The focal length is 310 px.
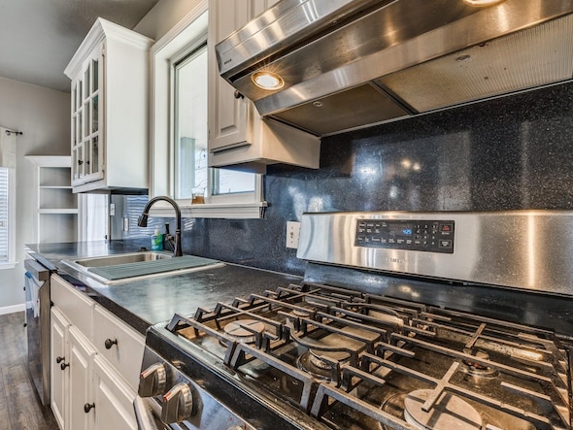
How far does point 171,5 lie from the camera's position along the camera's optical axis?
2178 mm

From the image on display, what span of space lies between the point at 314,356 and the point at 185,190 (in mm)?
1913

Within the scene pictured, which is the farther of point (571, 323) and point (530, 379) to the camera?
point (571, 323)

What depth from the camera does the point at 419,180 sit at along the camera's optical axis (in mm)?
916

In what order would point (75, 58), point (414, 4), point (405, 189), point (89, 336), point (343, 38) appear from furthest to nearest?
point (75, 58)
point (89, 336)
point (405, 189)
point (343, 38)
point (414, 4)

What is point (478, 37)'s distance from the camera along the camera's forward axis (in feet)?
1.85

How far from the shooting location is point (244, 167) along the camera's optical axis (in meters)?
1.30

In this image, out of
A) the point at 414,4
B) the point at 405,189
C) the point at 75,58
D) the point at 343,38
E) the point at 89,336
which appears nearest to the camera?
the point at 414,4

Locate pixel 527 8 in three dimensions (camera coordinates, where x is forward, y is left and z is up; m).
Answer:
(0.50, -0.40, 0.34)

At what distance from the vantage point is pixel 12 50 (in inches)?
120

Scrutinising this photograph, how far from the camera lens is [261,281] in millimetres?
1181

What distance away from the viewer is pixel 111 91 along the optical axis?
209cm

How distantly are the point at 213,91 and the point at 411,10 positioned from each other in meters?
0.86

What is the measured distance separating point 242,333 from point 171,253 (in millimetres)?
1477

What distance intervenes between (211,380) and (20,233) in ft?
14.7

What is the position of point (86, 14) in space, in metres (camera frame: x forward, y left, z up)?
(2.48, 1.57, 1.59)

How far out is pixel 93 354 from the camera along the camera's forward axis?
41.5 inches

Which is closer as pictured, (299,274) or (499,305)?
(499,305)

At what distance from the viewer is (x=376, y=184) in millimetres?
1012

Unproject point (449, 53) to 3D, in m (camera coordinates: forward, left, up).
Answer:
(0.60, -0.32, 0.32)

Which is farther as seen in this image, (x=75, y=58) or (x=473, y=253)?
(x=75, y=58)

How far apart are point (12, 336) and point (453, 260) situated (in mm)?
3947

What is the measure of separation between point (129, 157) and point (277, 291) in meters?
1.74
